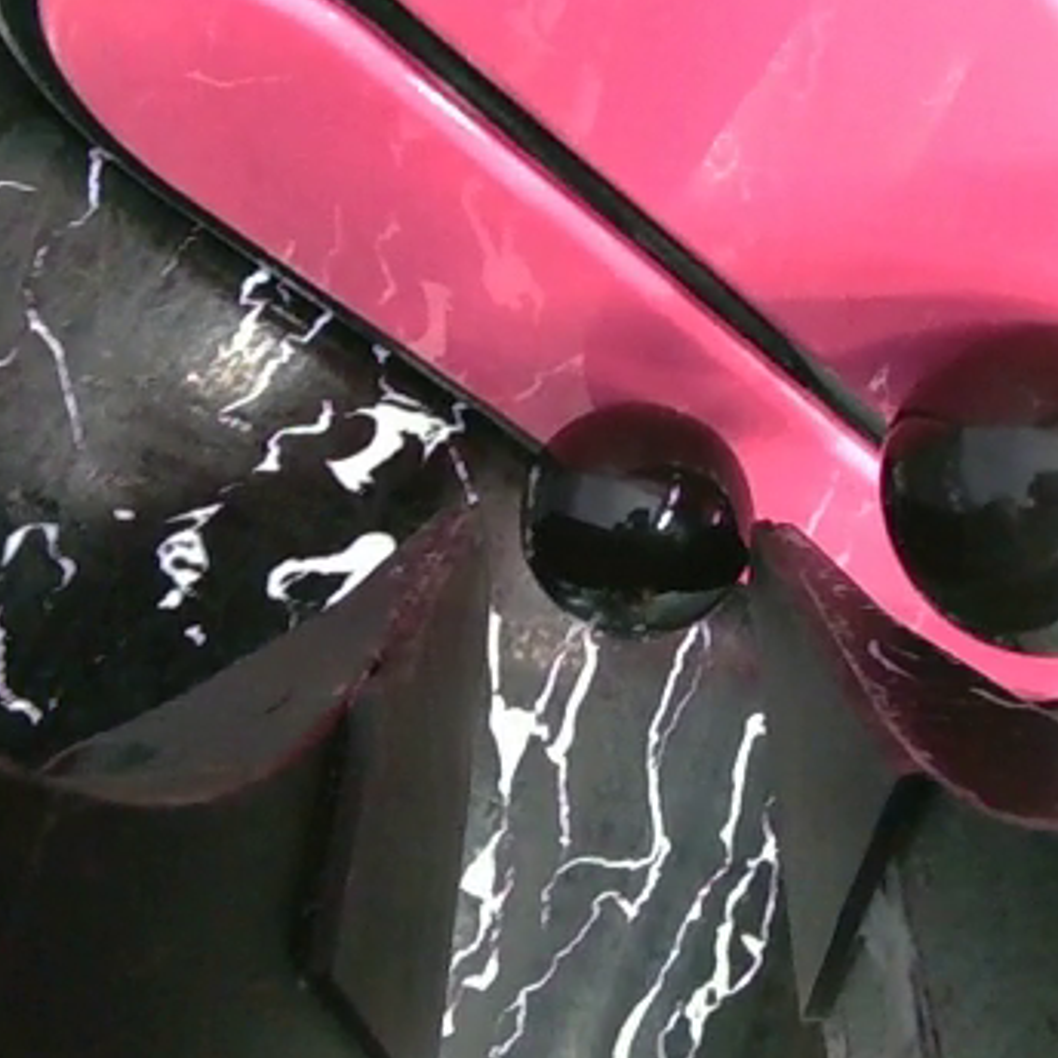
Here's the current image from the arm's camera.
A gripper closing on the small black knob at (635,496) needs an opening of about 1.1 in.
